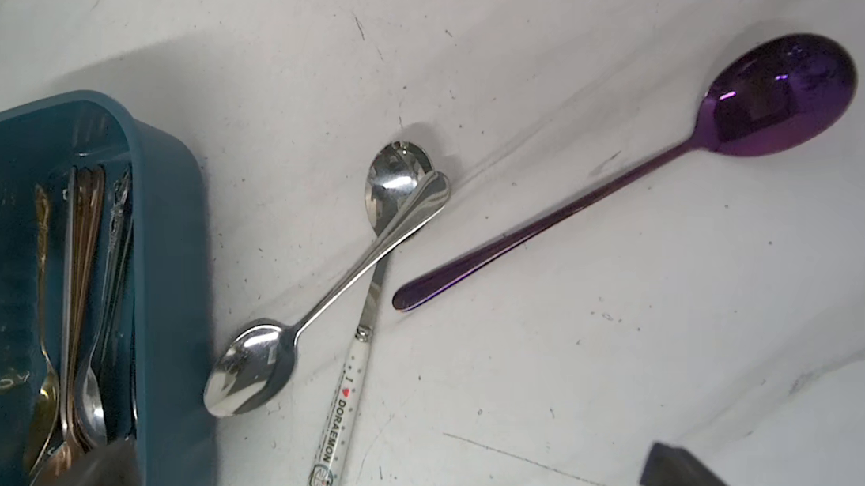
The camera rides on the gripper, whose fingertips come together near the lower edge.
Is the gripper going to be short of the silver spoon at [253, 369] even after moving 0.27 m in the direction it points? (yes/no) No.
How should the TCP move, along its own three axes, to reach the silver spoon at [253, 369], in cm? 7.0 cm to the left, 11.7 cm down and 13.9 cm forward.
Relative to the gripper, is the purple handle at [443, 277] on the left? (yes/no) No.
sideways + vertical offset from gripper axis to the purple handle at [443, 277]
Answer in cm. 2.6 cm to the right and 7.2 cm down.
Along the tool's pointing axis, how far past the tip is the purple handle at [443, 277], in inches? 5.9 in.
